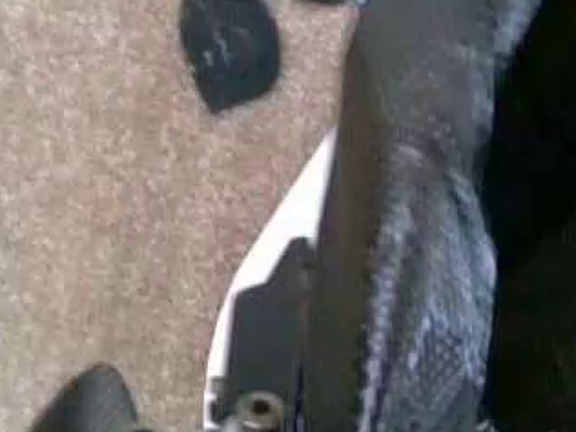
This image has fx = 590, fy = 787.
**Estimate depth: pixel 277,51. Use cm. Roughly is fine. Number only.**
38

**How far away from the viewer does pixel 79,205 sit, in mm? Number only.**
319

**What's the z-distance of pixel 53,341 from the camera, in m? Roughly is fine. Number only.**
0.29

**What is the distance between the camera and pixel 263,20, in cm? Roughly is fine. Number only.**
38

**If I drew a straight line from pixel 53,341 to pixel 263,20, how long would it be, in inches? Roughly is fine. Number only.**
8

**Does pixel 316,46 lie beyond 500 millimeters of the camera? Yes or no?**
no

